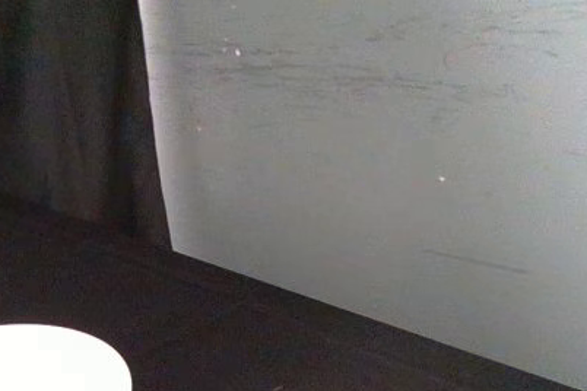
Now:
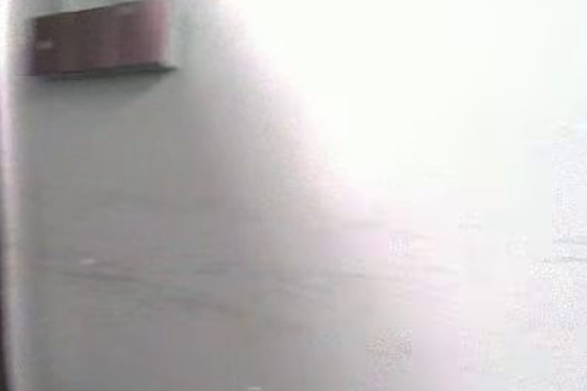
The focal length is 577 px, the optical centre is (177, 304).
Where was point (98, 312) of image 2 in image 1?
[251, 111]
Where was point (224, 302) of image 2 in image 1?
[400, 74]
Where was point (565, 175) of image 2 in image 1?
out of view
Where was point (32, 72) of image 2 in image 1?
out of view
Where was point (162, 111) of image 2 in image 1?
out of view
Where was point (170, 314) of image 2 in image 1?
[333, 100]
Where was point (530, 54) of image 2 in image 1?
out of view
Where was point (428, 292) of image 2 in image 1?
out of view
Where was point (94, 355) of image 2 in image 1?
[248, 161]
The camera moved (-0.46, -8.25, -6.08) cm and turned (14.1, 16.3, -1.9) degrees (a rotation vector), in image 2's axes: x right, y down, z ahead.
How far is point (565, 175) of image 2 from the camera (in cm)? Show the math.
Match in image 1: out of view, so can't triangulate
Estimated depth ~ 57.4 cm
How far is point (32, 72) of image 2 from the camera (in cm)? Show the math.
Match in image 1: out of view, so can't triangulate
Estimated depth ~ 91.4 cm
